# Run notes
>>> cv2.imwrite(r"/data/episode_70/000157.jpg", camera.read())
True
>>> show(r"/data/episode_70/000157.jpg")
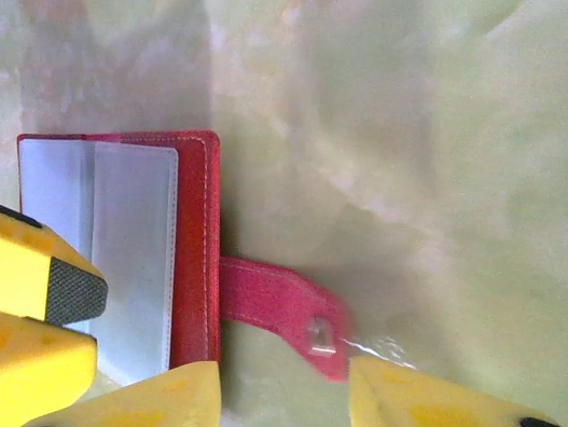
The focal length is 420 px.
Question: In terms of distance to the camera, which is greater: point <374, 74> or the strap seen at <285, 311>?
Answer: The strap seen at <285, 311>.

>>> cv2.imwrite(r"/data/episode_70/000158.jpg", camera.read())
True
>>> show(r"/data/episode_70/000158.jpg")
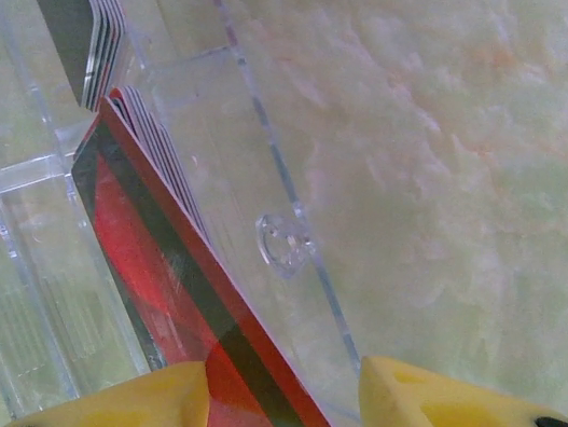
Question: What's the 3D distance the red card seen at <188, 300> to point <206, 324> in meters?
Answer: About 0.007 meters.

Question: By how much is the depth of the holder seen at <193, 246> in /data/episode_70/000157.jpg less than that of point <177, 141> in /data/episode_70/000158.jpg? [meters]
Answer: 0.053 meters.

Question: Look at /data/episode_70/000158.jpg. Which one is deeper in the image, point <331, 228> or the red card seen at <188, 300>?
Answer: Point <331, 228>.

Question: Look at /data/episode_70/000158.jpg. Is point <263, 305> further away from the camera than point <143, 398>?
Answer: Yes.

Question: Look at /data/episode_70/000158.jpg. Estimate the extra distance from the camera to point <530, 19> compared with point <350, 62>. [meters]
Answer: About 0.044 meters.

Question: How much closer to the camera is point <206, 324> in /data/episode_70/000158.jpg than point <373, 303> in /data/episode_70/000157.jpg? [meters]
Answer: 0.024 meters.

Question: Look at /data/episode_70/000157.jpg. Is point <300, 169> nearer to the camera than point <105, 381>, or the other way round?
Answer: Point <300, 169>.

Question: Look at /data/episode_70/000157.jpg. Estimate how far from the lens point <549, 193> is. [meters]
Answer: About 0.086 meters.

